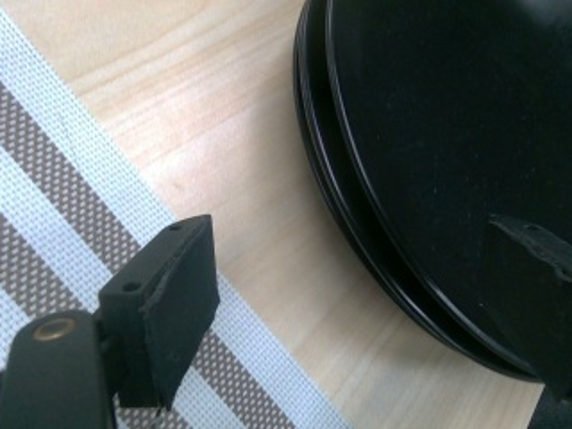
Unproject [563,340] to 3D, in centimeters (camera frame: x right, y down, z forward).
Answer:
(4.9, 2.2, 6.4)

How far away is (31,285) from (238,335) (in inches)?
2.44

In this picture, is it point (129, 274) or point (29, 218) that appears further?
point (29, 218)

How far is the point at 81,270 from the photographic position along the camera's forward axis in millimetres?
118

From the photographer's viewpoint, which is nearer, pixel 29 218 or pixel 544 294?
pixel 544 294

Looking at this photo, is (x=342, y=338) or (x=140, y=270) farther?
(x=342, y=338)

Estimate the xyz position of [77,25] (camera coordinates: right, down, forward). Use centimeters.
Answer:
(-7.2, -6.5, 13.8)

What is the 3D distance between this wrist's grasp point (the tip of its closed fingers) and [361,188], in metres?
0.016

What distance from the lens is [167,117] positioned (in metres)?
0.142

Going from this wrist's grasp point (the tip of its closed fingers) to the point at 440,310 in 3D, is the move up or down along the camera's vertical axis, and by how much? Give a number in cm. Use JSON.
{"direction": "down", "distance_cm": 2.1}

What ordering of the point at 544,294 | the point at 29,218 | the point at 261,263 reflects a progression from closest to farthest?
the point at 544,294 < the point at 29,218 < the point at 261,263

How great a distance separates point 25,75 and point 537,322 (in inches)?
6.14

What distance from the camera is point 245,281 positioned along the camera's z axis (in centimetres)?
13.7

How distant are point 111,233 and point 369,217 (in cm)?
8.0

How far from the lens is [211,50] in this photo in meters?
0.157

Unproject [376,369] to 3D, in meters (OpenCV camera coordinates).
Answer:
(0.035, 0.060, 0.148)

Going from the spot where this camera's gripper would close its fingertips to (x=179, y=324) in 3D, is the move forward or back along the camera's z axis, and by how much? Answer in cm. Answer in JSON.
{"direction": "back", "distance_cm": 3.3}

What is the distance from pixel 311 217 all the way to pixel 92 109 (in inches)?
3.38

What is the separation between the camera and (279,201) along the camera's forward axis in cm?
15.1

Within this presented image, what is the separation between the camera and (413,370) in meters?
0.155

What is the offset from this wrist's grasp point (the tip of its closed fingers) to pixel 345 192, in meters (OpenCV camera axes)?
(0.001, -0.014, 0.001)

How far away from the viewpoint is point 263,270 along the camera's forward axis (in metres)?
0.141

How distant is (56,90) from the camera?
0.426 ft

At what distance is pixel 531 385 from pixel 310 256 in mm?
131

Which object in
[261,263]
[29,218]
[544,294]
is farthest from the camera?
[261,263]

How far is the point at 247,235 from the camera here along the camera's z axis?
0.142m

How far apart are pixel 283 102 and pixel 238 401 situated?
0.116 metres
